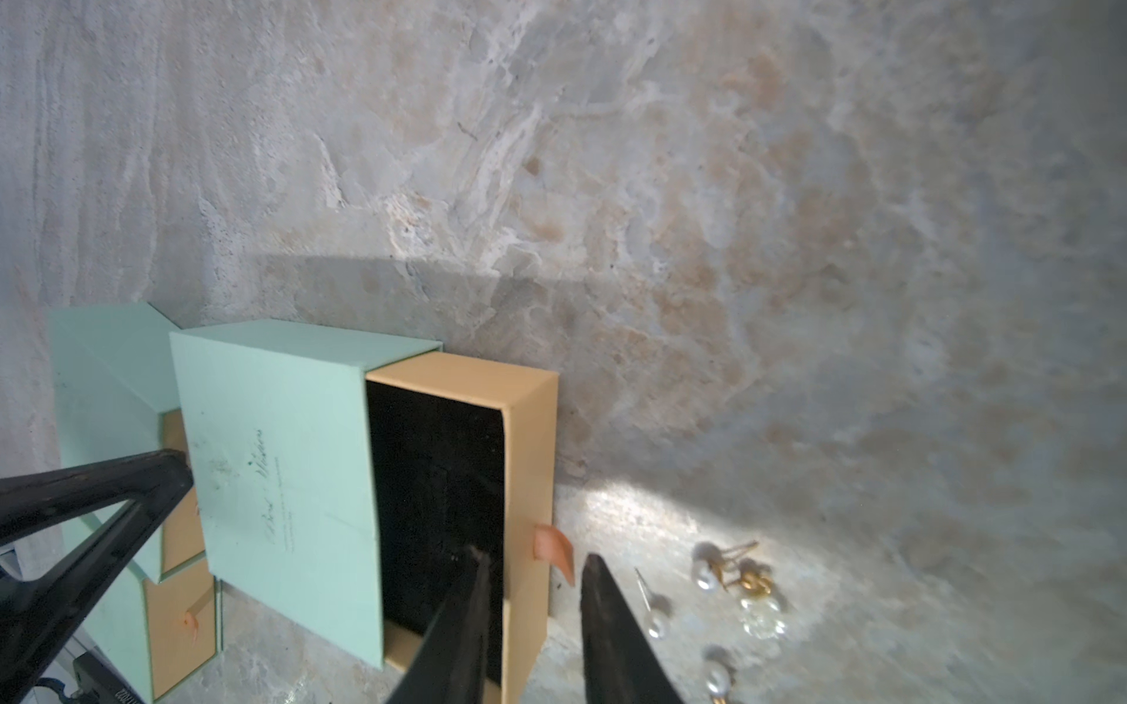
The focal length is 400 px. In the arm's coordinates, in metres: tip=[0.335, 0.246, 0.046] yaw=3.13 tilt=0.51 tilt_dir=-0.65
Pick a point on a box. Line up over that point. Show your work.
Box: at (111, 355)
Where the gripper would land: (569, 533)
Error right in the picture ≈ -0.202 m
Error up in the picture ≈ 0.035 m
Picture right, in the arm's axes = (cos(yaw), sin(yaw)) = (cos(3.13), sin(3.13)) = (-1.000, 0.012)
Picture up, in the arm's axes = (-sin(yaw), cos(yaw)) = (-0.012, -1.000)
Move = error right × picture right + error up × picture up = -0.202 × (-1.000, 0.012) + 0.035 × (-0.012, -1.000) = (0.202, -0.037) m
Target = tip + move = (0.335, 0.246) + (0.202, -0.037) = (0.537, 0.209) m
Distance to move = √(0.202² + (-0.037)²) = 0.205 m
Lined up before moving (within 0.02 m)? 0.205 ≥ 0.02, so no
